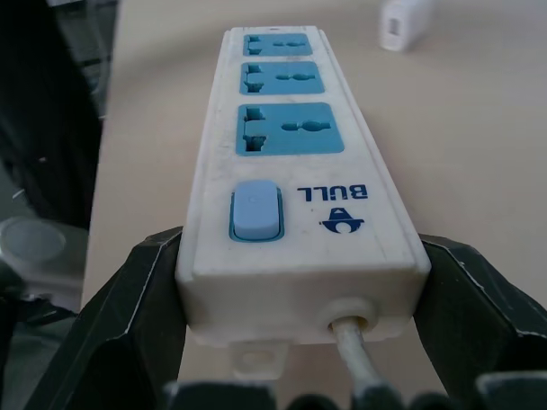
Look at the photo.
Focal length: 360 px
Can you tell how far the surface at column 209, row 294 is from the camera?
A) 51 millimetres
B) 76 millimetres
B)

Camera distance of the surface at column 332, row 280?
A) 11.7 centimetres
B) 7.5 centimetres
B)

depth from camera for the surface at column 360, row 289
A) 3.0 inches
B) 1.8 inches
A)

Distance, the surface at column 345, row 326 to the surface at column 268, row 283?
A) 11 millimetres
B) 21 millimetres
B)

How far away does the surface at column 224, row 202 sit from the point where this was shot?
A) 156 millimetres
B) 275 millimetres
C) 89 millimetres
C)

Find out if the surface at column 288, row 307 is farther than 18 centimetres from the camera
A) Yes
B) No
B)

